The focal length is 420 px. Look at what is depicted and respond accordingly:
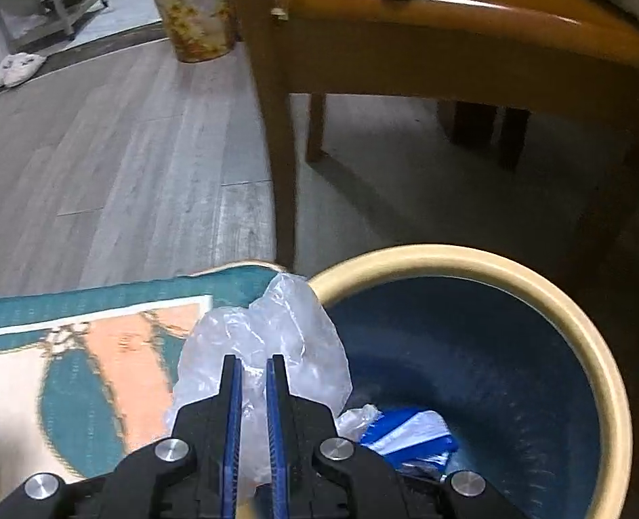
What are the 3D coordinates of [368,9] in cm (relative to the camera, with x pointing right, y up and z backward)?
(3.8, 16.4, -23.9)

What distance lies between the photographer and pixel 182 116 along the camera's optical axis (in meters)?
0.92

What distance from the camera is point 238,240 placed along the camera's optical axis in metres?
0.66

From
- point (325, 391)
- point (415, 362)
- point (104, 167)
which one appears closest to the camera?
point (325, 391)

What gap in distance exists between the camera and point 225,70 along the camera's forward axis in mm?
1054

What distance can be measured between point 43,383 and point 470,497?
322mm

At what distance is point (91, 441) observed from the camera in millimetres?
240

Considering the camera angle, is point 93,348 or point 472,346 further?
point 472,346

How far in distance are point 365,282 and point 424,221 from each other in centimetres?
41.6

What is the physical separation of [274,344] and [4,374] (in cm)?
29.4

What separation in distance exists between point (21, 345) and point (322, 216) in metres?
0.49

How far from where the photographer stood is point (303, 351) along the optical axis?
0.13m

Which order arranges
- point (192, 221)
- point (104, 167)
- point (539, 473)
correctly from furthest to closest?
point (104, 167), point (192, 221), point (539, 473)

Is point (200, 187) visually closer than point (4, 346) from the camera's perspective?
No

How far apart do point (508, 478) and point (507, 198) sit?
51.2 cm

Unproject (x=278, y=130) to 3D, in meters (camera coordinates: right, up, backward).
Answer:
(-0.033, 0.111, -0.347)

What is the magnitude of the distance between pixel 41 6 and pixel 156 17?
914 mm

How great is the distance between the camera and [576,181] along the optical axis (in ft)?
2.35

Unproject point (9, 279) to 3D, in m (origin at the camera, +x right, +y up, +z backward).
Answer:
(-0.584, -0.035, -0.634)

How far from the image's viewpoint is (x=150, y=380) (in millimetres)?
268

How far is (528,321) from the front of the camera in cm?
27.8

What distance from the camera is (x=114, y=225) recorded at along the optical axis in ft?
2.30

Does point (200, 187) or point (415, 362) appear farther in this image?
point (200, 187)
